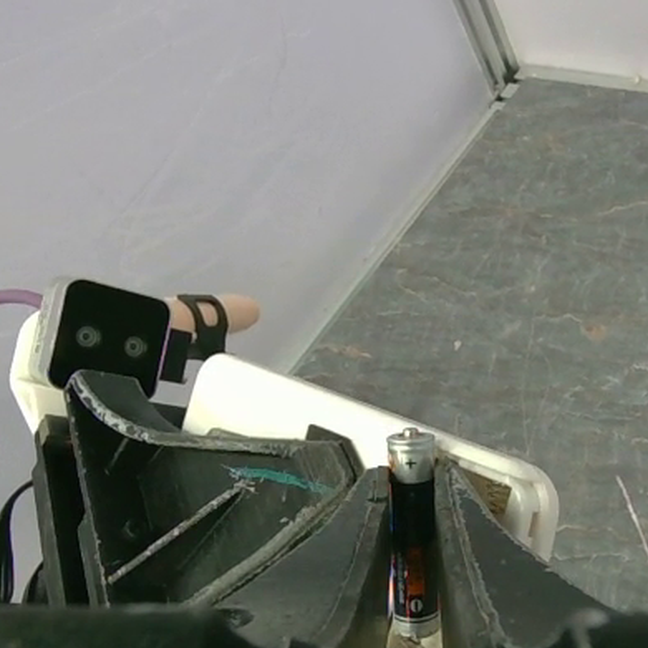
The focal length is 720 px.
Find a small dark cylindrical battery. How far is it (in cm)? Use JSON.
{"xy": [410, 446], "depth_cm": 13.8}
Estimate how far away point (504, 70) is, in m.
0.853
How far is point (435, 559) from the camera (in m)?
0.137
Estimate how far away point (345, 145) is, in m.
0.763
